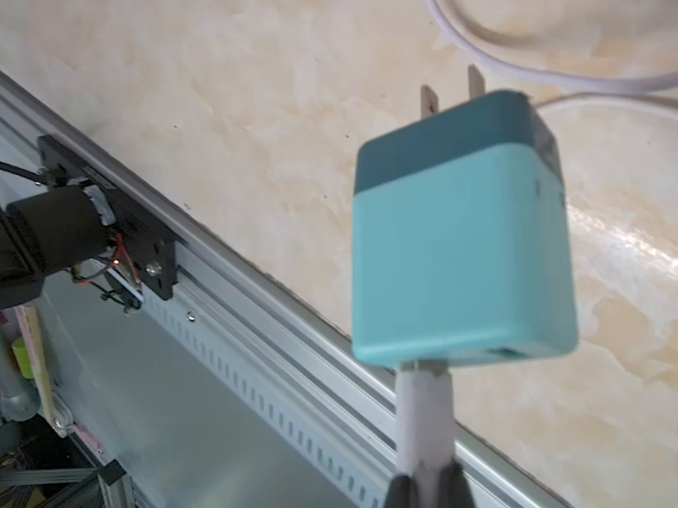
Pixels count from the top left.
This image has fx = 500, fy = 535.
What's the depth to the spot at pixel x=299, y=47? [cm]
approx. 25 cm
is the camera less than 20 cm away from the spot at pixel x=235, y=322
no
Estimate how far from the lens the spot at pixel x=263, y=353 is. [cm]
approx. 40 cm
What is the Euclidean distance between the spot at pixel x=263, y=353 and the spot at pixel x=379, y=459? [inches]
approx. 5 in
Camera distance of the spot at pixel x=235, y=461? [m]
approx. 0.51 m
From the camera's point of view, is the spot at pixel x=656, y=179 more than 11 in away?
no
